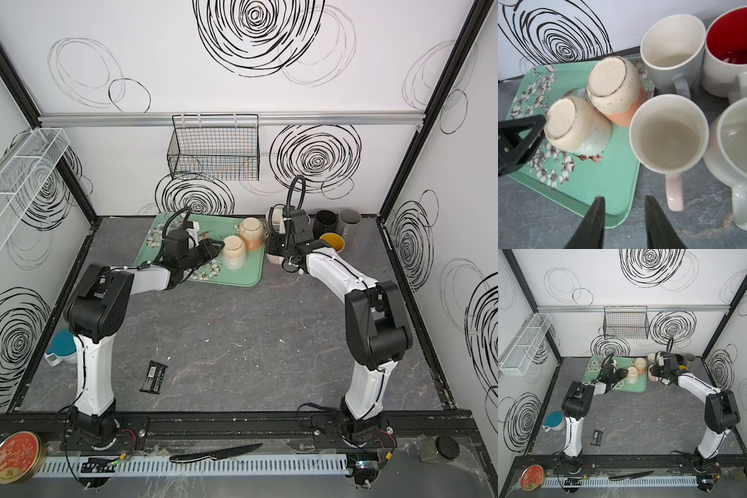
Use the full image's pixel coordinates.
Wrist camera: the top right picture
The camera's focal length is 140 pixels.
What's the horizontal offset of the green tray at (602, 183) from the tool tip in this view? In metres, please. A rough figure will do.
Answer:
Left: 0.04 metres
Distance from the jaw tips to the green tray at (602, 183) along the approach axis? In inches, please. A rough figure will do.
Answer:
5 inches
